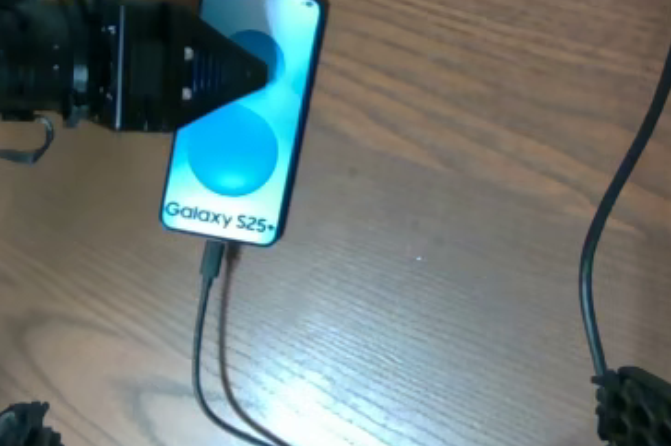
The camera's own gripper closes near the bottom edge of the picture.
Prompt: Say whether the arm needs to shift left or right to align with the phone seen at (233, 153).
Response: Left.

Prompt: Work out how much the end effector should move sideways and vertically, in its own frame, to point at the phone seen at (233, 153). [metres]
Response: 0.046m to the left, 0.048m down.

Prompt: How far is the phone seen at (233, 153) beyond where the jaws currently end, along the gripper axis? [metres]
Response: 0.282m.

